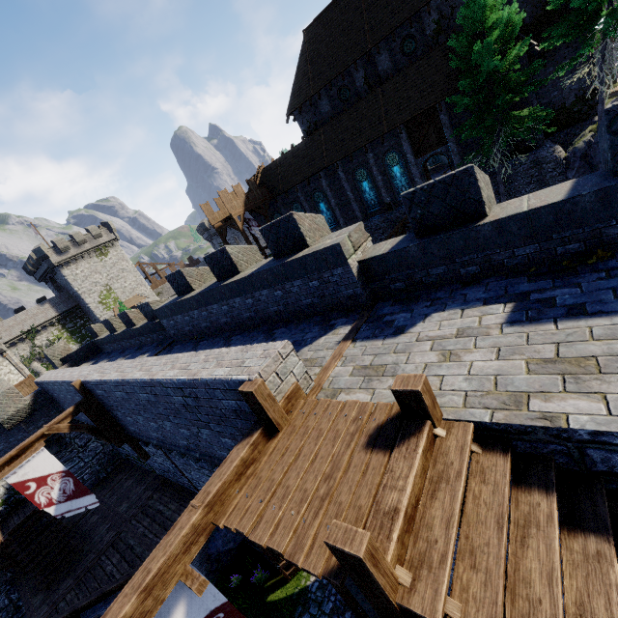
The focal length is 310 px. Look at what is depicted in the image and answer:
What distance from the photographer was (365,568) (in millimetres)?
2227

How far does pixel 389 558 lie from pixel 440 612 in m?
0.44

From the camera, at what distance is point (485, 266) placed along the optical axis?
582cm

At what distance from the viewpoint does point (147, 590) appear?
10.2 feet

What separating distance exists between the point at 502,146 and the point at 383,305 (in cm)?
2018

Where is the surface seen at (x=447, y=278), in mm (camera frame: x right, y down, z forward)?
(2834, -622, 6320)

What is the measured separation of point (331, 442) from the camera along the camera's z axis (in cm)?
389

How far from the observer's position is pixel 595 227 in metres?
4.72

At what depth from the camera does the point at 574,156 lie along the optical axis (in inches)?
725

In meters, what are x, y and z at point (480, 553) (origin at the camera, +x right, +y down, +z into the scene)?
(1.41, 2.02, 2.54)

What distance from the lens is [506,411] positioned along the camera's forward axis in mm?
3328

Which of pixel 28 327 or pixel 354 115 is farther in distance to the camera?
pixel 28 327

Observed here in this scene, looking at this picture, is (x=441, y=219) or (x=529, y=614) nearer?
(x=529, y=614)

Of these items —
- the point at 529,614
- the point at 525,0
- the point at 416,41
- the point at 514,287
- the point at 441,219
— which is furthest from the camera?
the point at 416,41

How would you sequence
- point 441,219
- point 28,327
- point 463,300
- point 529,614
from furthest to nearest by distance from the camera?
1. point 28,327
2. point 441,219
3. point 463,300
4. point 529,614

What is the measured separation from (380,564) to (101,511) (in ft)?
64.0

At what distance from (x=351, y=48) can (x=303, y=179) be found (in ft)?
34.9

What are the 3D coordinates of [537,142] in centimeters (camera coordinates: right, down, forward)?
(1510, -1102, 2044)

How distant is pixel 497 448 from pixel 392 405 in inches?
46.6

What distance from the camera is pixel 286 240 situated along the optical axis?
8.30 m

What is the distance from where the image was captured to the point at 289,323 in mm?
8938

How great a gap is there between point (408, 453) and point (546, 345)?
227 centimetres

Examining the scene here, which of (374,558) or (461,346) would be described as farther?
(461,346)
